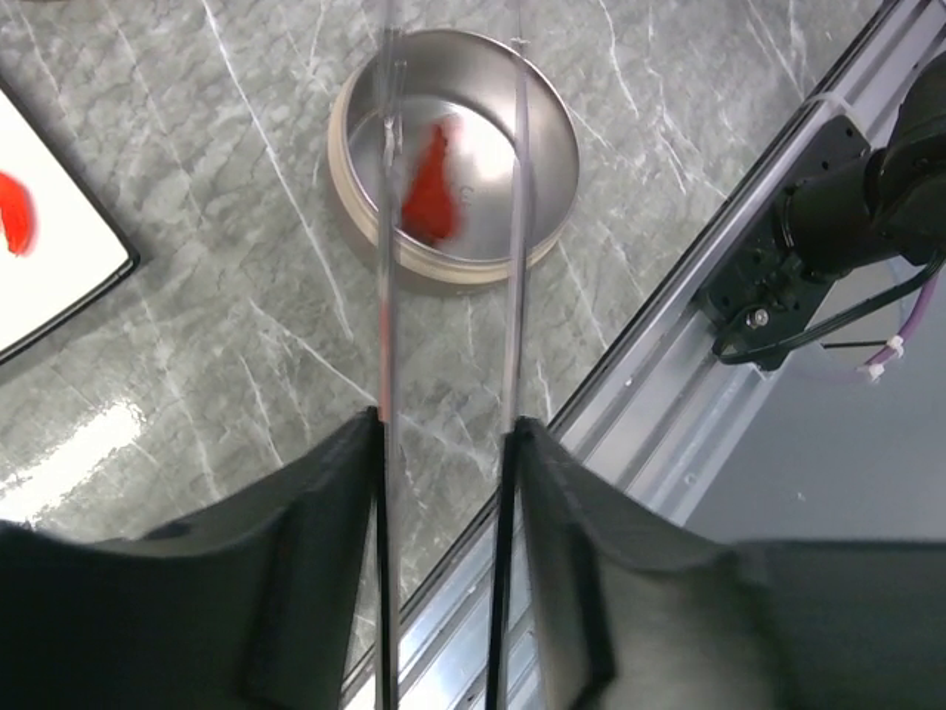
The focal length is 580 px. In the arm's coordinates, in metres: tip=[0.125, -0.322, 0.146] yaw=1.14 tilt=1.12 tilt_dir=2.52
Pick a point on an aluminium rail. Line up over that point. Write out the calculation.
Aluminium rail: at (695, 398)
Spot straight below the gripper: (357, 448)
Offset right in the picture ≈ 0.195 m
Offset up in the picture ≈ 0.033 m
Picture right, in the arm's axes = (cos(yaw), sin(yaw)) = (cos(1.14), sin(1.14)) = (0.418, 0.909)
Picture up, in the arm's axes = (-sin(yaw), cos(yaw)) = (-0.909, 0.418)
Move = offset right × picture right + offset up × picture up = 0.195 × (0.418, 0.909) + 0.033 × (-0.909, 0.418) = (0.052, 0.191) m
Target = tip + move = (0.125, -0.322) + (0.052, 0.191) = (0.177, -0.131) m
Distance to move = √(0.052² + 0.191²) = 0.198 m
Lined up before moving (within 0.02 m)? 0.198 ≥ 0.02, so no
